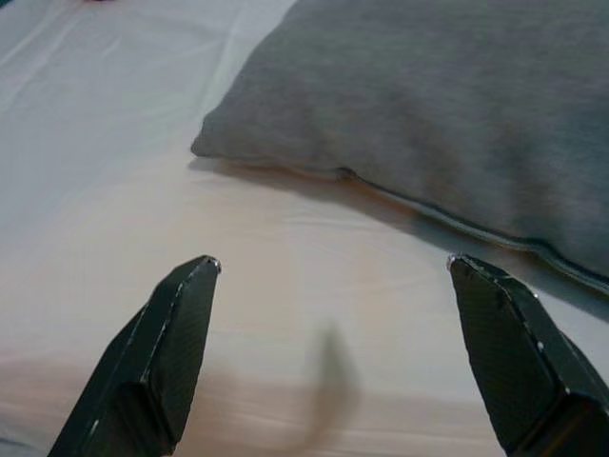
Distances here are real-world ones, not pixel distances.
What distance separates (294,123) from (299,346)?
0.13 meters

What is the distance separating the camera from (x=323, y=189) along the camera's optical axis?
265 millimetres

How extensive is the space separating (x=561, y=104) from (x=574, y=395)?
0.14m

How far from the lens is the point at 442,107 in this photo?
7.11 inches

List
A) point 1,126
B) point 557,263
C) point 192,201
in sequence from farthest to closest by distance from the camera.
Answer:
1. point 1,126
2. point 192,201
3. point 557,263

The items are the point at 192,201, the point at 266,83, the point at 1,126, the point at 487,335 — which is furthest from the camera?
the point at 1,126

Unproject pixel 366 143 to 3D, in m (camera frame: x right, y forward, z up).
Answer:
(0.031, 0.207, 0.045)

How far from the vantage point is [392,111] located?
0.632ft

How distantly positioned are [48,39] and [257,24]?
280mm

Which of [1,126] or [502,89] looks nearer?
[502,89]

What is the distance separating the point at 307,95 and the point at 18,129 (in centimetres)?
29.5

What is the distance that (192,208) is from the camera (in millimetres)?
261

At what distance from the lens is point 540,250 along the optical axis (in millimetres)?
195

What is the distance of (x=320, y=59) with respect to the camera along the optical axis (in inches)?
8.21

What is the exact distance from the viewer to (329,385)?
0.636 feet

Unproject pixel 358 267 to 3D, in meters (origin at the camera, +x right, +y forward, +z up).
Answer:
(0.029, 0.226, -0.022)

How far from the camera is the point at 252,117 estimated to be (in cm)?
24.1

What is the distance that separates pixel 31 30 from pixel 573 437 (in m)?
0.69

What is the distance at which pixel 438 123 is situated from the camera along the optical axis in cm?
18.3

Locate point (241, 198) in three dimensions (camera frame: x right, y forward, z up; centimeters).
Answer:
(-4.6, 26.6, 2.1)

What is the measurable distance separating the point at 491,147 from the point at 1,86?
1.599 feet

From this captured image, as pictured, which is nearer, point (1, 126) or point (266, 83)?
point (266, 83)
